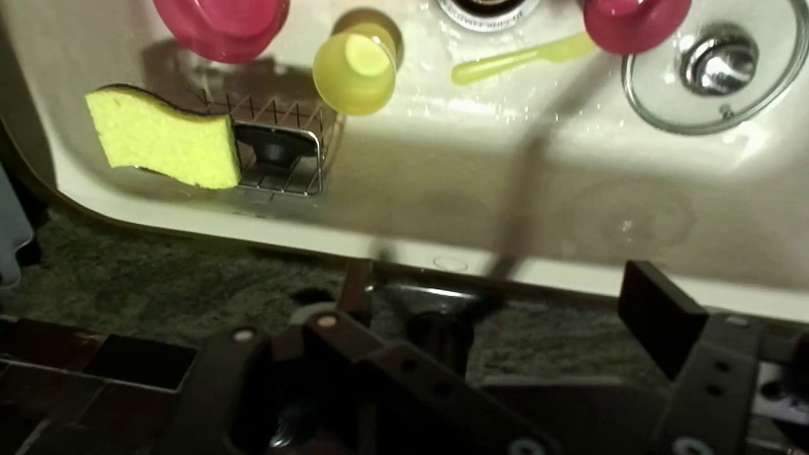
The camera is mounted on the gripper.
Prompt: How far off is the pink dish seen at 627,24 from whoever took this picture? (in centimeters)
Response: 40.7 cm

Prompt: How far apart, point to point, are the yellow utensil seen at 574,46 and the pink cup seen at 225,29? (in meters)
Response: 0.355 m

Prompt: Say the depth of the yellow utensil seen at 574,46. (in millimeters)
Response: 454 mm

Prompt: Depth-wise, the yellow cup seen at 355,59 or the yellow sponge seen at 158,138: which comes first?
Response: The yellow sponge

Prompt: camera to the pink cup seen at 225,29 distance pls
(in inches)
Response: 19.0 in

